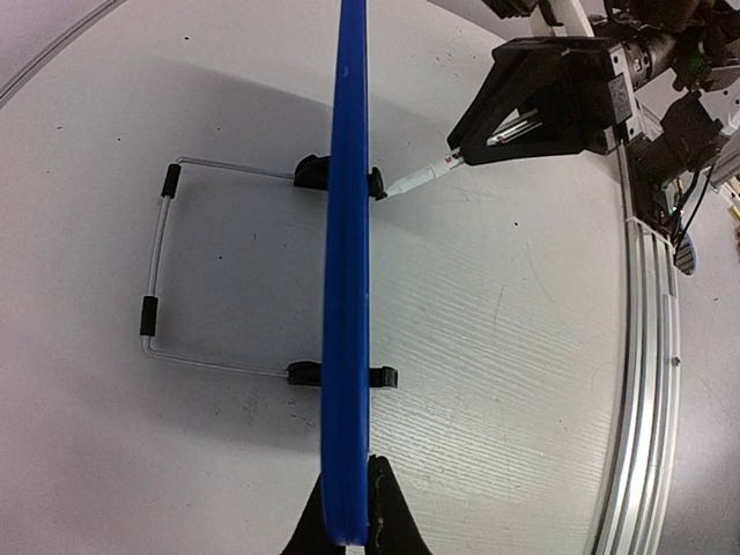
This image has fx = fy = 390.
- Let me know the depth of the surface at 552,368.
- 311 mm
- Am I right that the surface at 184,192 is closer to the camera than the surface at 152,404, or not? (yes/no)
- no
- Relative to the camera, is the surface at 655,177 farther off than the surface at 453,214? (yes/no)
- yes
- Less than 800 mm from the camera: is that where the surface at 545,172 is? (yes/no)
- yes
- I need the actual distance from the surface at 545,172 to the surface at 655,177, not the on-screen one.
- 209 mm
- Please report the distance between the lens and the surface at 242,348.
- 255 mm
